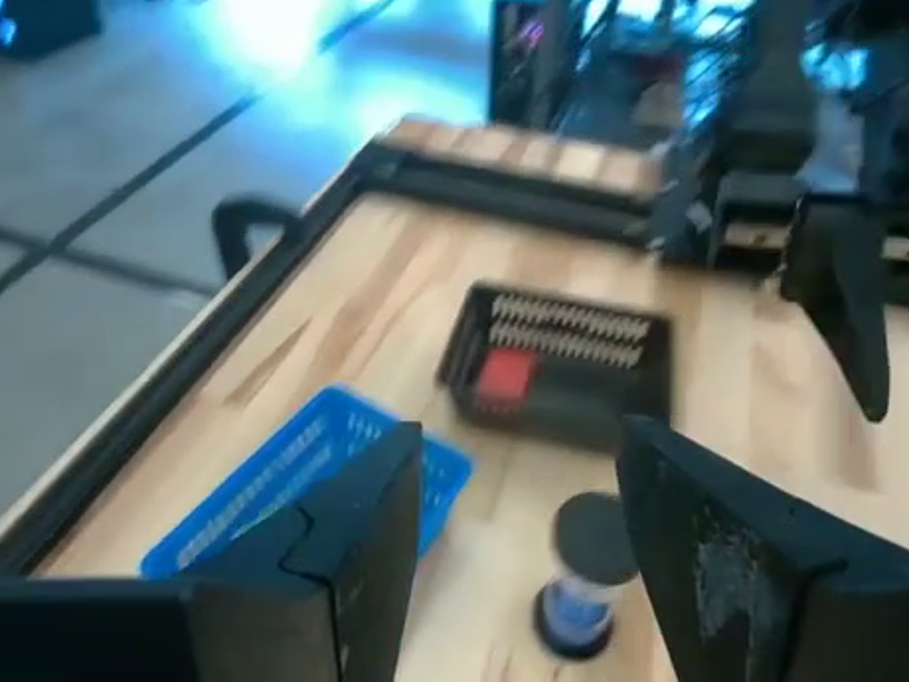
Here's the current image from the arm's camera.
Q: Let me know if the black basket located at [589, 346] or the blue basket located at [338, 422] is nearer to the fingertips.
A: the blue basket
